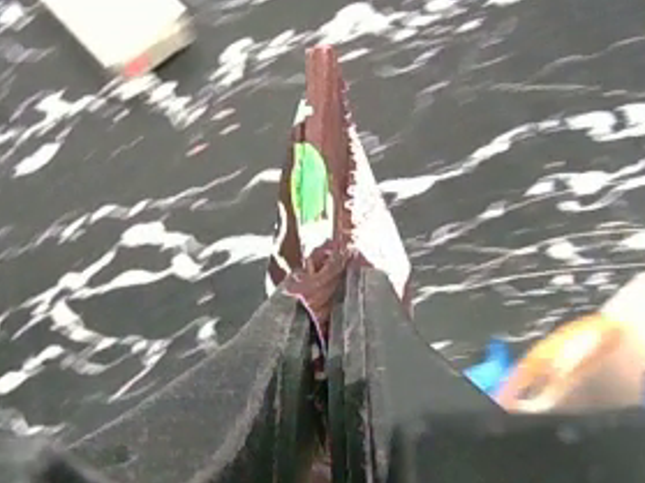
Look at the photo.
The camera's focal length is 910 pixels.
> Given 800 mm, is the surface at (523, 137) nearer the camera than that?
yes
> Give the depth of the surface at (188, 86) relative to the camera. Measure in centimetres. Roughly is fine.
Estimated at 59 cm.
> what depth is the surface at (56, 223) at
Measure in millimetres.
That's 561 mm.
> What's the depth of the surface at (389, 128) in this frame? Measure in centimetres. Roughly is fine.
About 57 cm from the camera.
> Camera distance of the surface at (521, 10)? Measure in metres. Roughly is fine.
About 0.59 m from the camera.
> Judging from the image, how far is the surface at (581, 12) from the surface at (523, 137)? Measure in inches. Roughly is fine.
I'd say 4 in.
